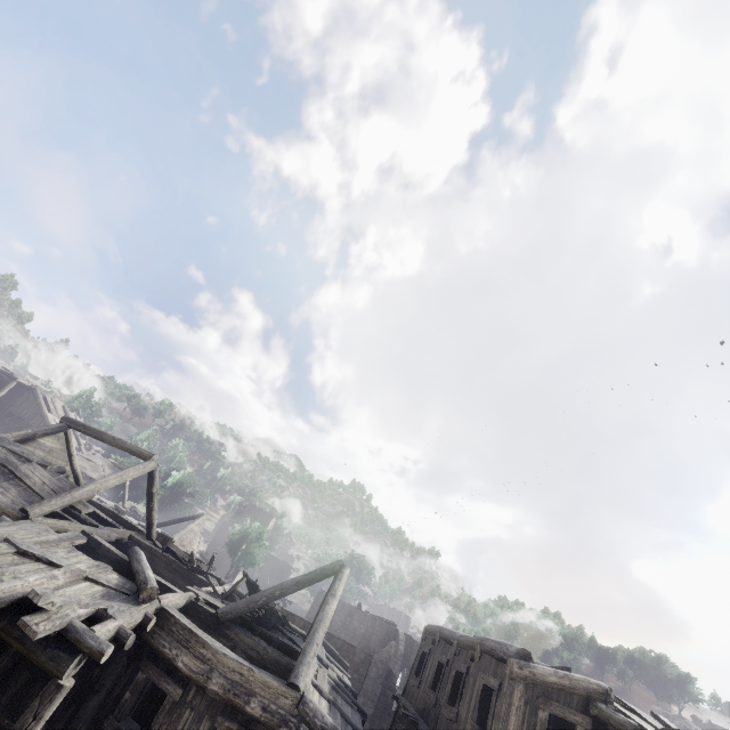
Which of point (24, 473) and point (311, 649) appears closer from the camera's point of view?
point (311, 649)

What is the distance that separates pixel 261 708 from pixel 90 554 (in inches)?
308

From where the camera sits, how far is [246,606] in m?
12.1

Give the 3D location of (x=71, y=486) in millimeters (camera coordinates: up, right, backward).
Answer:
(-4308, -10417, -12945)

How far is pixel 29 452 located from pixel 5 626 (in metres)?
7.91

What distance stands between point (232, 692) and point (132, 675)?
256cm

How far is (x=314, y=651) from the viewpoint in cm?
1030

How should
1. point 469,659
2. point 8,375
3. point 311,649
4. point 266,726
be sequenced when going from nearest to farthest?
point 266,726, point 311,649, point 469,659, point 8,375

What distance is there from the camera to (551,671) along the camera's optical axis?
926 centimetres

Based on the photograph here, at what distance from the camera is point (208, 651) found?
943 cm

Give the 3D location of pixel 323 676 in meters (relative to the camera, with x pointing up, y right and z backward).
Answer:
(-10.28, -1.37, -12.03)

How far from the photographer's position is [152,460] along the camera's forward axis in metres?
15.6

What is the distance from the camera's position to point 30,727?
22.6 ft

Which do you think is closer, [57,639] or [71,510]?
[57,639]

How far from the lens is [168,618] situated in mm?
9734

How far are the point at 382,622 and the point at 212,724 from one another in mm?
42647

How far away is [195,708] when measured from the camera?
8.88 m

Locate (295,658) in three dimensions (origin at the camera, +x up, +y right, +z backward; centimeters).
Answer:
(-947, -223, -1177)

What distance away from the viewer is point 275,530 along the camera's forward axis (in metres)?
57.9

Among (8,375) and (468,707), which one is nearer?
(468,707)

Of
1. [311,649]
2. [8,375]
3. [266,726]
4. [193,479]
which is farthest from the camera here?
[193,479]

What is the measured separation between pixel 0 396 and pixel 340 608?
4258cm

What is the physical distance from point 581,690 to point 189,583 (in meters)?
14.4
